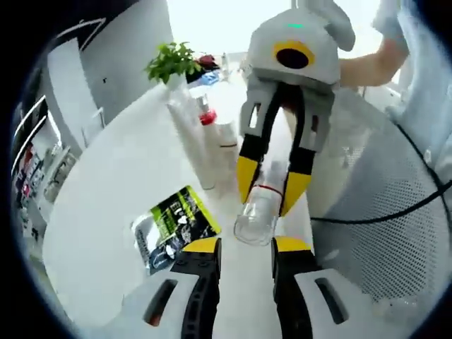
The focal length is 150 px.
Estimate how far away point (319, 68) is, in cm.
7.7
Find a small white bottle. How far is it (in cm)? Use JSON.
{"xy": [255, 225], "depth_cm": 10.3}
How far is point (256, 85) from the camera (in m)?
0.126
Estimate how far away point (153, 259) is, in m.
0.188
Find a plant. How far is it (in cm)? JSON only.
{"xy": [174, 58], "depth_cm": 63.9}
